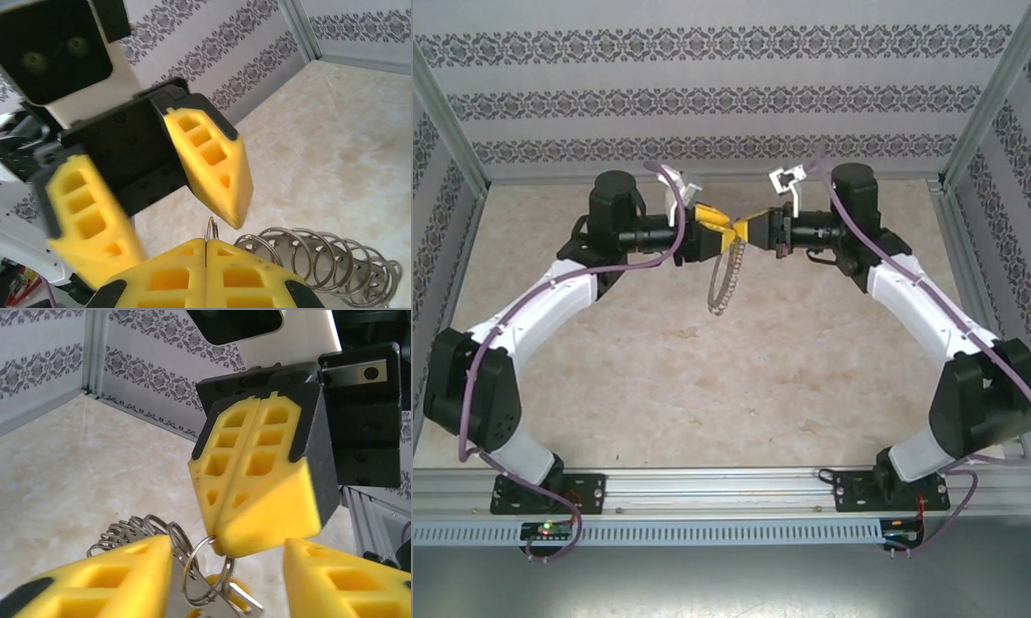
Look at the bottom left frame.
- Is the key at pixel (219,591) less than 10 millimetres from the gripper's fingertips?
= no
